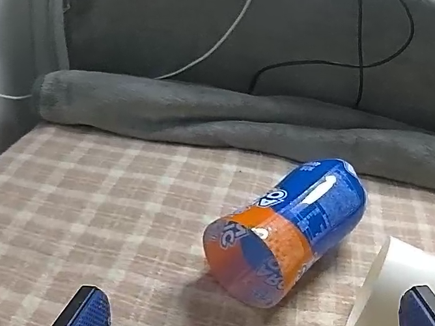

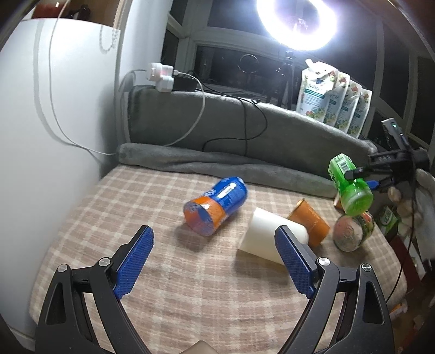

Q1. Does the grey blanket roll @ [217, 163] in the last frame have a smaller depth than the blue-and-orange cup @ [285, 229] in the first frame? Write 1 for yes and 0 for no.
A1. 0

